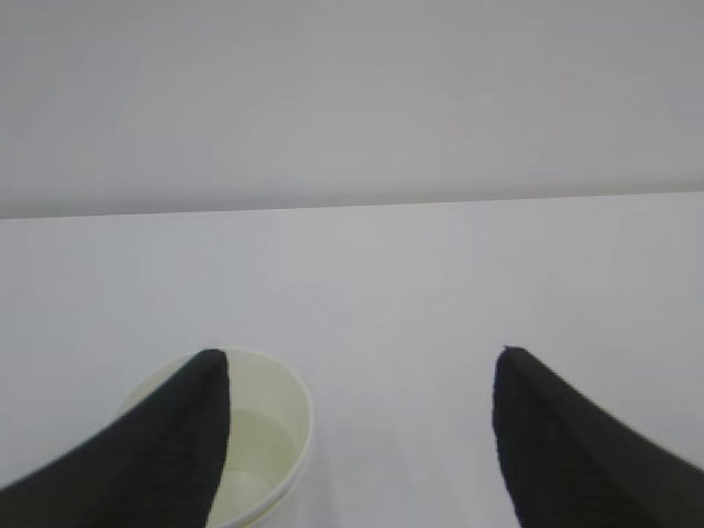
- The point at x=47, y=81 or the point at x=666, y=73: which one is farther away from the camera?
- It would be the point at x=666, y=73.
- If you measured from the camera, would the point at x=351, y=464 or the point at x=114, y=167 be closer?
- The point at x=351, y=464 is in front.
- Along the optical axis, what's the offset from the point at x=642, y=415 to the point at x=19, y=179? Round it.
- 14 centimeters.
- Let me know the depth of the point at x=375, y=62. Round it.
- About 43 centimeters.
